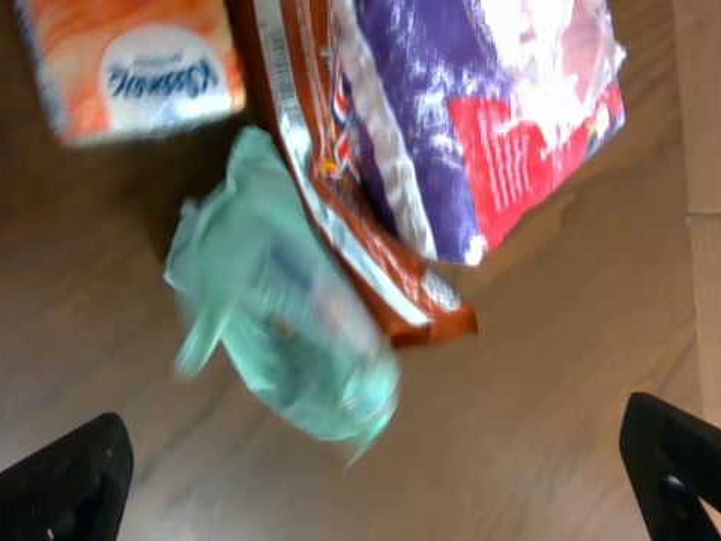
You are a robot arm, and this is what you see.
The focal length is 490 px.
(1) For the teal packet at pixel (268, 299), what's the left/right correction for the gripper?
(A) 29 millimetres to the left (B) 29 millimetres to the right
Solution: A
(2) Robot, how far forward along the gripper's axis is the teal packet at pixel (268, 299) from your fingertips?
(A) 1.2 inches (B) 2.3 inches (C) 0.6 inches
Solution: B
